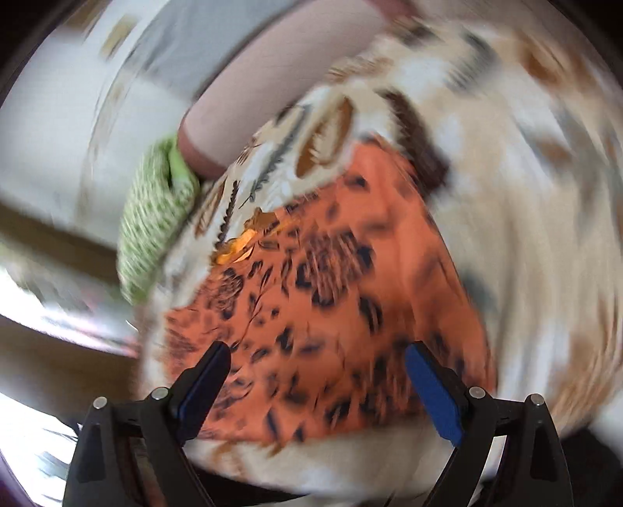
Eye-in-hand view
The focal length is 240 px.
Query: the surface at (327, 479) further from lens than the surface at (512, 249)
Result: Yes.
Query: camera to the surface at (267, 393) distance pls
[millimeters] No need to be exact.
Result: 191 mm.
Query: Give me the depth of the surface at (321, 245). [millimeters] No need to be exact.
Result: 215 mm.
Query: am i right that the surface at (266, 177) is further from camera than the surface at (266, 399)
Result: Yes.
